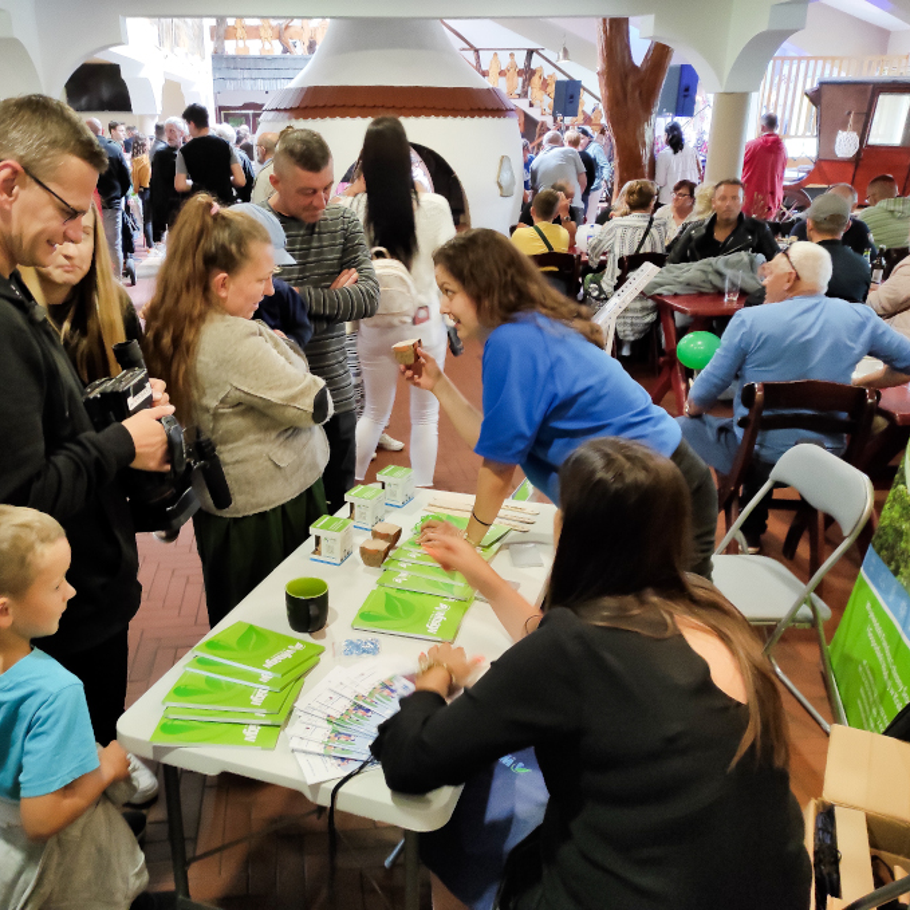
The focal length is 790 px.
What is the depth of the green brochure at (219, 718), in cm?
157.2
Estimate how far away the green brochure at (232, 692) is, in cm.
162.1
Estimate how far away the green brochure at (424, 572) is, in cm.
206.8
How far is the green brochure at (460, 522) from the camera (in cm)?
228.5
